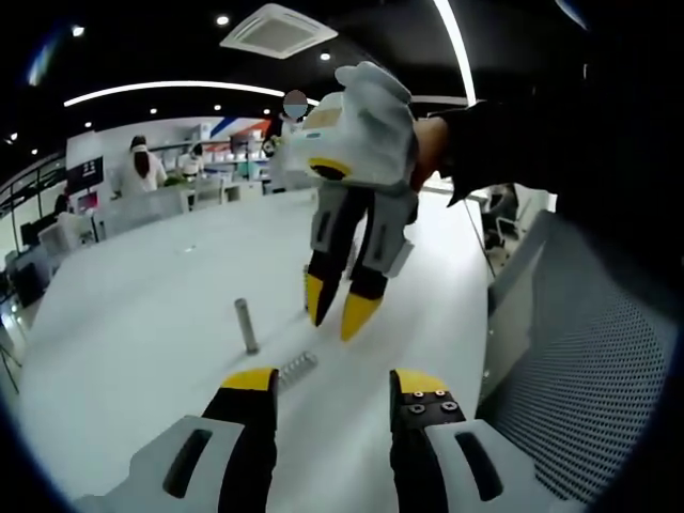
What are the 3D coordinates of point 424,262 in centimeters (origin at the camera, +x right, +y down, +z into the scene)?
(16.5, -0.4, 41.6)

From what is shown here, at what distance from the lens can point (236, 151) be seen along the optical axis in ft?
11.56

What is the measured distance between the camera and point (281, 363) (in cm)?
19.0

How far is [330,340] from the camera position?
224 mm

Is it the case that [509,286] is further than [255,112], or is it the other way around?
[255,112]

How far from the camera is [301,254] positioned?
1.418 feet

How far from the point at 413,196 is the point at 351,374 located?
155 mm

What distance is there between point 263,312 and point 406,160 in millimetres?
227

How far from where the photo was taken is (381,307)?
28.0 cm

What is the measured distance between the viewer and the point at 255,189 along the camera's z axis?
123.19 inches

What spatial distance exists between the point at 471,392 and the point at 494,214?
11.389 feet

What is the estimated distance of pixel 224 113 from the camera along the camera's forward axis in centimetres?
342.9

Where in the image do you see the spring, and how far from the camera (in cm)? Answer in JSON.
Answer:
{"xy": [296, 369], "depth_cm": 18.4}

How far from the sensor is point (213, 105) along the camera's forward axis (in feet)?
10.39

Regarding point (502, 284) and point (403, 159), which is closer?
point (403, 159)

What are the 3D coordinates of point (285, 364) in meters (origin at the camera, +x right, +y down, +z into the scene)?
(-0.048, 0.091, 0.187)

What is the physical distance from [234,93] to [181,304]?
15.817ft

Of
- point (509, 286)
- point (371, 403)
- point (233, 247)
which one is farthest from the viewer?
point (233, 247)
